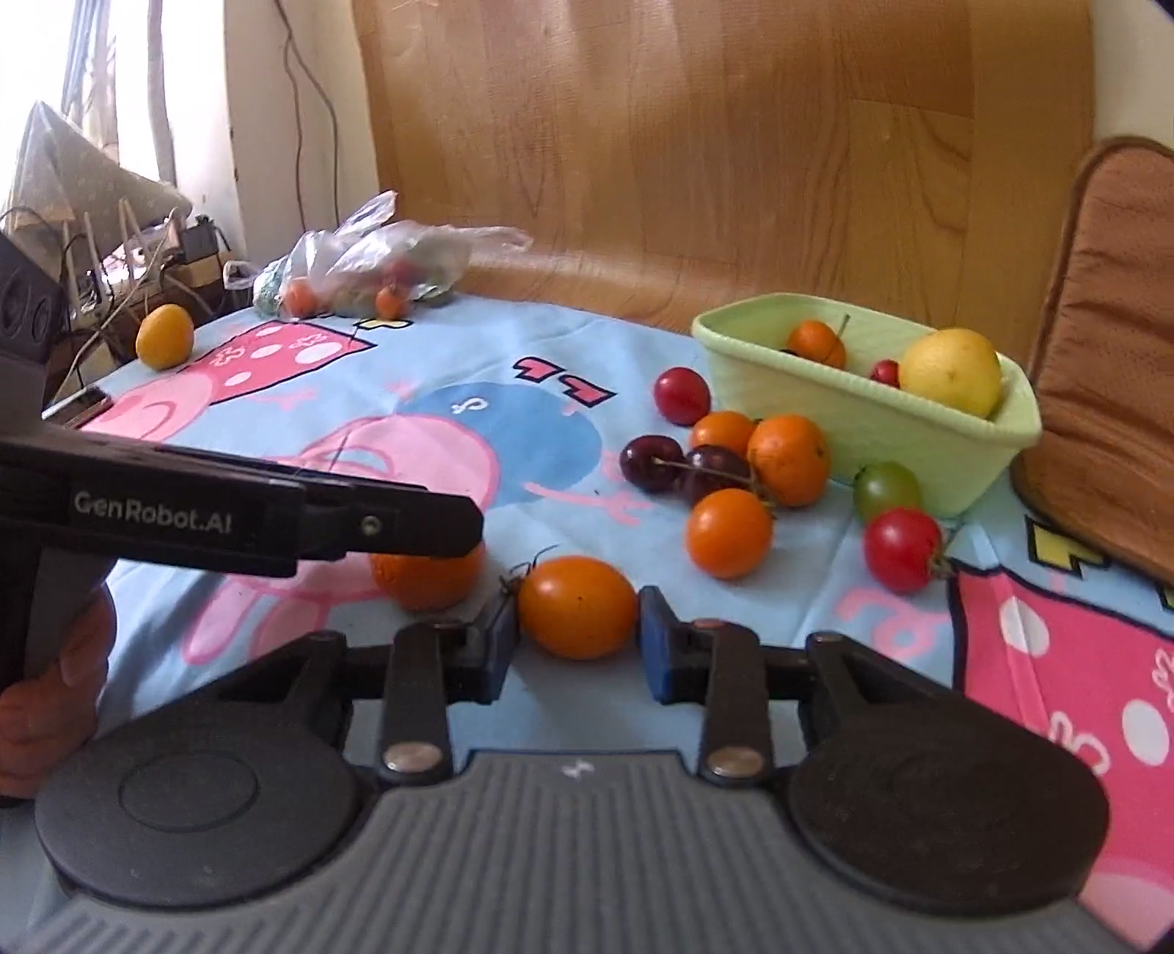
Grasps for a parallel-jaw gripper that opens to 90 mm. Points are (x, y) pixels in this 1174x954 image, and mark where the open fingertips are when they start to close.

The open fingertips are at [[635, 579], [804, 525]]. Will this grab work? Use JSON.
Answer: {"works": true}

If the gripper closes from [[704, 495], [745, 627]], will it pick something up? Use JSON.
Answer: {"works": false, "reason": "blocked"}

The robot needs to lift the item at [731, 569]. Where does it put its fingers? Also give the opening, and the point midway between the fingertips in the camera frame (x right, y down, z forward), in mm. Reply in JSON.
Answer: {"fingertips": [[635, 553], [810, 546]], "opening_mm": 64, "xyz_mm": [52, 27, 184]}

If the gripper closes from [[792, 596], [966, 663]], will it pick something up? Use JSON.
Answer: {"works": false, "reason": "misses"}

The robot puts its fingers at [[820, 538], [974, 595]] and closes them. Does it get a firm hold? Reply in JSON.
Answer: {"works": true}

